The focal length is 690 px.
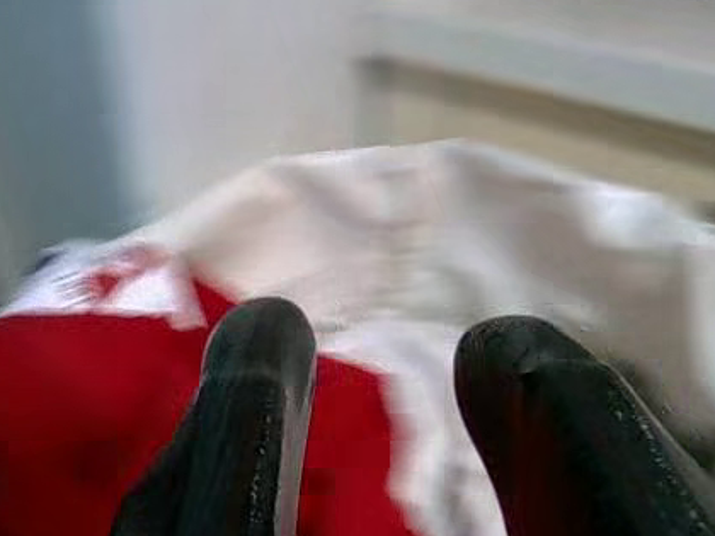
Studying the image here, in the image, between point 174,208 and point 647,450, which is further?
point 174,208

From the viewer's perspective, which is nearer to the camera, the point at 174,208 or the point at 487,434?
the point at 487,434

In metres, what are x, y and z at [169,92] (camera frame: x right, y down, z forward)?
(-0.082, -0.076, 0.303)

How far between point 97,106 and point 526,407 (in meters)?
0.277

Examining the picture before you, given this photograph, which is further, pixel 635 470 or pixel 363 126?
pixel 363 126

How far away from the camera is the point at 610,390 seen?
73 mm

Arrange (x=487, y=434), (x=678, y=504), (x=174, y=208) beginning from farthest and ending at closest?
(x=174, y=208)
(x=487, y=434)
(x=678, y=504)

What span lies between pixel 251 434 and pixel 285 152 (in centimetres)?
34.0

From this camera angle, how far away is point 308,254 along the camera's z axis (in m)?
0.371

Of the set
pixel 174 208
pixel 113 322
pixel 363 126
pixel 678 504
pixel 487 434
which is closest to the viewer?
pixel 678 504

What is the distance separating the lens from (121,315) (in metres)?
0.234

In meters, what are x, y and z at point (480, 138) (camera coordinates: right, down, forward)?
(0.086, -0.090, 0.492)

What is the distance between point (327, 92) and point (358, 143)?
0.198ft

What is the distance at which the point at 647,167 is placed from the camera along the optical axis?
43.4cm

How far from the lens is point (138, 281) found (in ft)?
0.898

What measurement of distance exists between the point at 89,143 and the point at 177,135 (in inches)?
1.69

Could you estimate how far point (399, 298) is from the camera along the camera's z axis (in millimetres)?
393

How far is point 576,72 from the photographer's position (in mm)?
434

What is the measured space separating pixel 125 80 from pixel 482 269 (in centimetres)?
20.2

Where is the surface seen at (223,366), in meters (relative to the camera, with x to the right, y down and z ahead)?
(-0.015, 0.011, 0.078)

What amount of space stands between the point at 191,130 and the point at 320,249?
0.095m

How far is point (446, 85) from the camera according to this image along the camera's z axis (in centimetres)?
48.4

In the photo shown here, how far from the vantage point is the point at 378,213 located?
1.231 feet
